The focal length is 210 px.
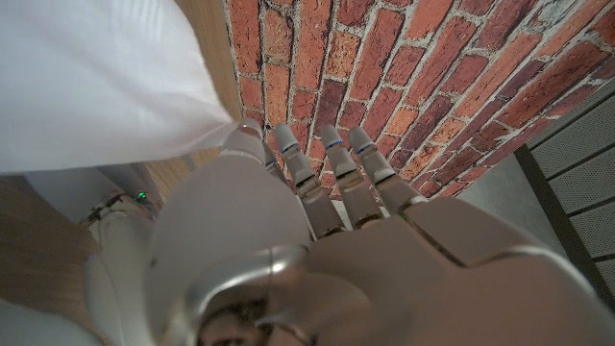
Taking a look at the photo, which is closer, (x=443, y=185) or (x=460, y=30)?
(x=460, y=30)

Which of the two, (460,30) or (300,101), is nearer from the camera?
(460,30)

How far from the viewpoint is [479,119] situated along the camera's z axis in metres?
0.57

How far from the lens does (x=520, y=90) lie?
498mm

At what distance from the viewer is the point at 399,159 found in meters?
0.72

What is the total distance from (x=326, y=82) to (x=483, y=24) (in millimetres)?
311

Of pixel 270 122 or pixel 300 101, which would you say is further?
pixel 270 122

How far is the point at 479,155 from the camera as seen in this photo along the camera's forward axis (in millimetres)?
674

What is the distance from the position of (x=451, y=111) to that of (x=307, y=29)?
0.41 meters

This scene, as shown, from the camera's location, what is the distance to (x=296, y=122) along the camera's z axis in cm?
63.5

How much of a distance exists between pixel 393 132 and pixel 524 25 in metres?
0.30

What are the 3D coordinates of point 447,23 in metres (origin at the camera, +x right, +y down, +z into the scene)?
(0.273, -0.269, 0.405)

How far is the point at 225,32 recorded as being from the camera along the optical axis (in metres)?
0.44

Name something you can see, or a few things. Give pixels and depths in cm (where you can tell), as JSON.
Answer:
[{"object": "handkerchief", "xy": [96, 78]}, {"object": "brick wall", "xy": [433, 78], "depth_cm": 48.9}]

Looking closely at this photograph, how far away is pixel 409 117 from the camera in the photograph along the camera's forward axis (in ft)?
1.91

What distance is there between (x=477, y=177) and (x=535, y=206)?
816 mm

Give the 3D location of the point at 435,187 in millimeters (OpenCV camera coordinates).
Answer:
(520, 34, 838)

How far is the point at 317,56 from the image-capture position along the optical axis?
0.47m
